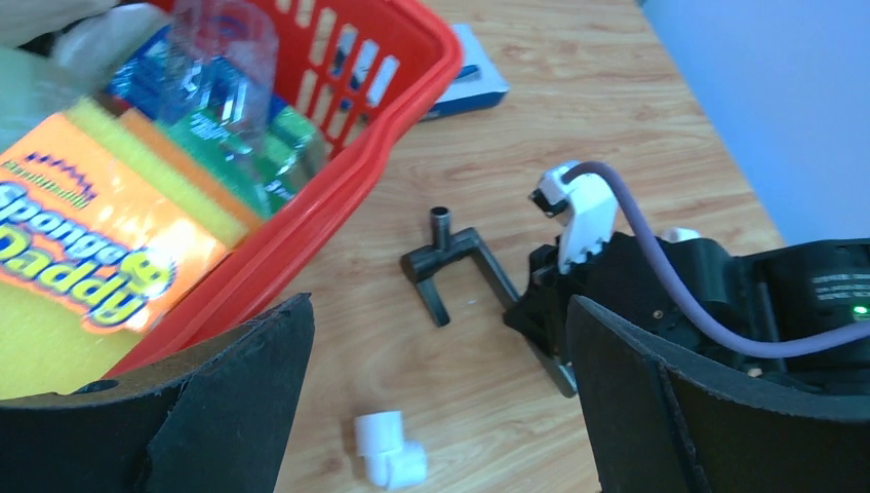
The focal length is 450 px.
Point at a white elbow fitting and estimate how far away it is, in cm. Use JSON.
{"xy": [394, 457], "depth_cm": 33.8}
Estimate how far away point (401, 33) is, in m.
0.24
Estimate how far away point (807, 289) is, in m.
0.23
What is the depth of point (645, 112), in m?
0.71
